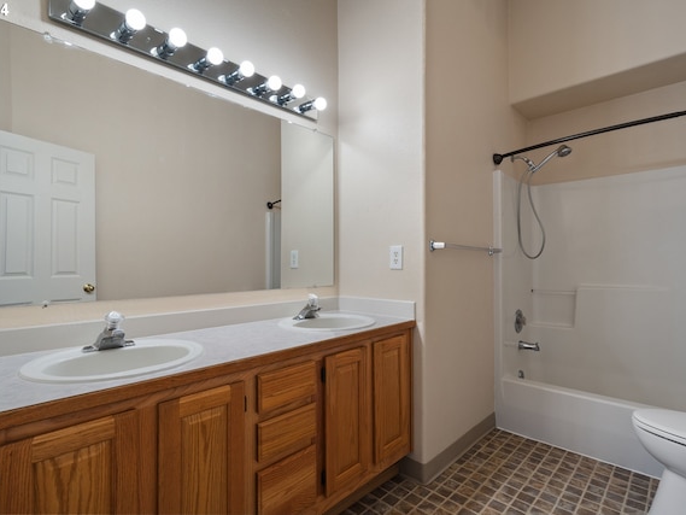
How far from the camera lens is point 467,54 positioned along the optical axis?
2.08 metres

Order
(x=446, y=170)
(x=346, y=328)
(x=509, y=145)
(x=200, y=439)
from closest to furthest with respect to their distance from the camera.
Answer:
(x=200, y=439), (x=346, y=328), (x=446, y=170), (x=509, y=145)

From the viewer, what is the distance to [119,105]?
1.32 m

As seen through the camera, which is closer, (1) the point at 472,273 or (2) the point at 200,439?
(2) the point at 200,439

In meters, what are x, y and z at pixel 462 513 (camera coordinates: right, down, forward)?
(0.50, 1.07, 1.47)

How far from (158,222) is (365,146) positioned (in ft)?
3.81

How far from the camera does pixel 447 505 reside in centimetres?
152

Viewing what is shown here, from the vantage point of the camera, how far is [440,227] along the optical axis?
1.83m

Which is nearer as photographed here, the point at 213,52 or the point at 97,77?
the point at 97,77

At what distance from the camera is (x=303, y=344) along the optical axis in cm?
125

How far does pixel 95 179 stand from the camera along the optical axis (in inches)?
49.5

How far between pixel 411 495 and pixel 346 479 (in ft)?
1.38

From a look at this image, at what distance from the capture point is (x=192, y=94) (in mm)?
1520

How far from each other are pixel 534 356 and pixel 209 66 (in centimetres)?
284

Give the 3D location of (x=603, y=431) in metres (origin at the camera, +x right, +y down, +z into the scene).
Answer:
(1.36, 0.91, 1.84)

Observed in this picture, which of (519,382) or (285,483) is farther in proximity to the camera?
(519,382)

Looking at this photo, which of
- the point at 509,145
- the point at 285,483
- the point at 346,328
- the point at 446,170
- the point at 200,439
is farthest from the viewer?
the point at 509,145

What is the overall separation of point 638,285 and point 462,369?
1.40 meters

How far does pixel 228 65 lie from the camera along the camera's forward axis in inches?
62.7

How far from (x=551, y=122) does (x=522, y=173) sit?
1.56 ft

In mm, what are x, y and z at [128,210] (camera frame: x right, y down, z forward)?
(-823, -180, 1333)

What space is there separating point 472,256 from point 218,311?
145cm

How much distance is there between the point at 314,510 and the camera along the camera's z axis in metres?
1.27
